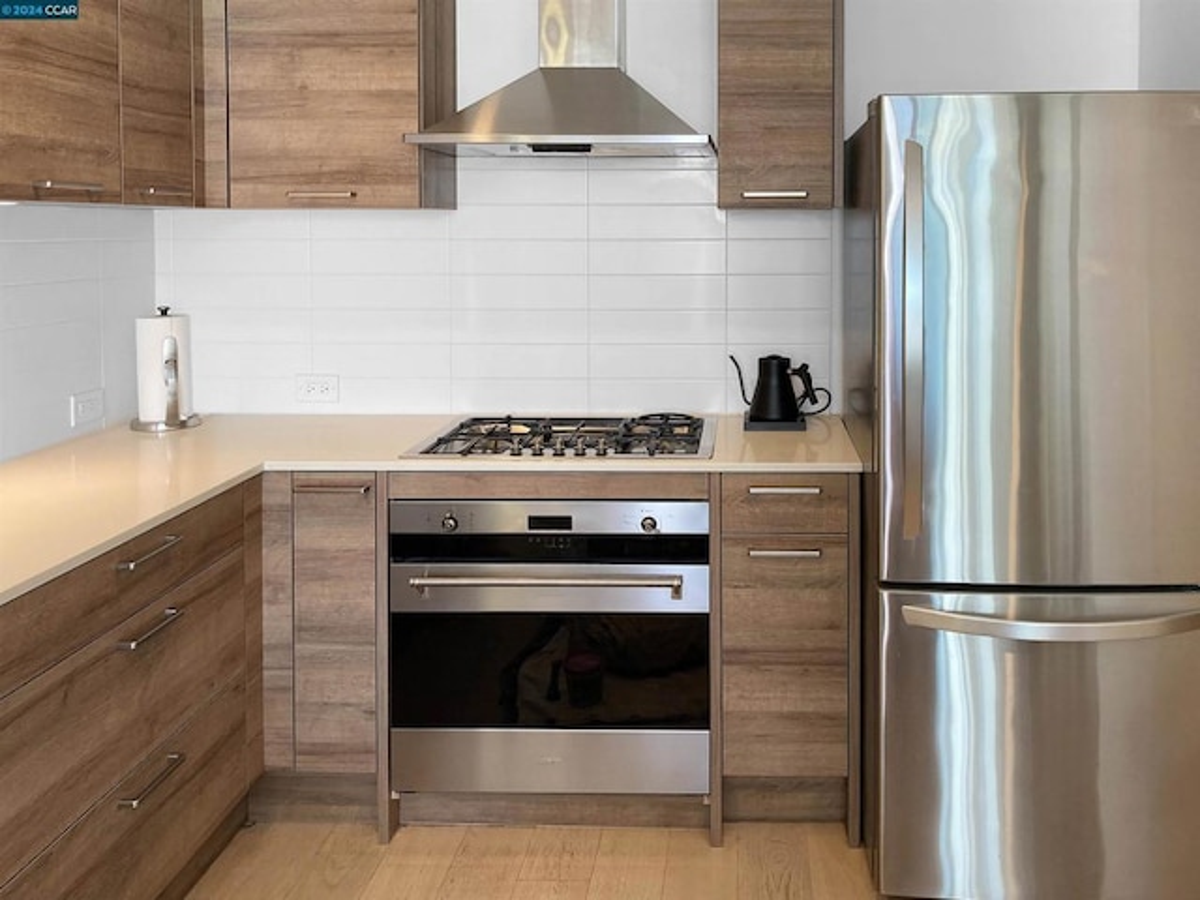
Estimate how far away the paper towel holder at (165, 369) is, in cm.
431.6
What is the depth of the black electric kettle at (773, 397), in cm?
434.8
